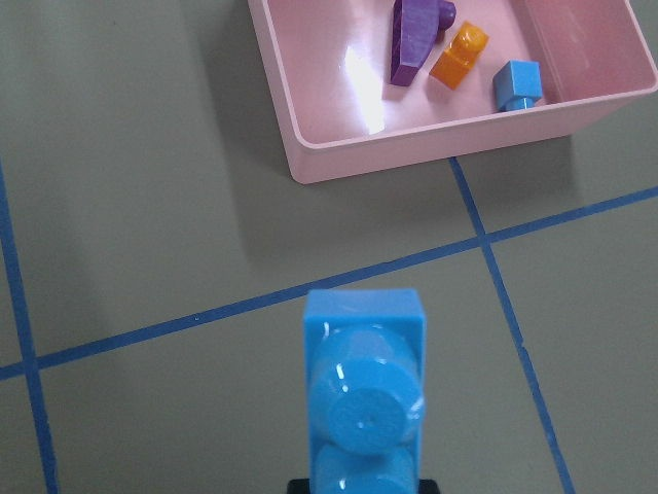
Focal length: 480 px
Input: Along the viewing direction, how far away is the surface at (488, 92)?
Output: 19.3 in
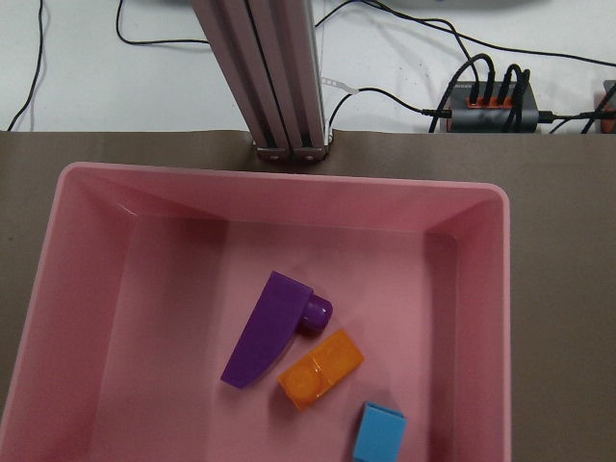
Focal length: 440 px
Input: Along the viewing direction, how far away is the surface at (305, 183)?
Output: 12.5 in
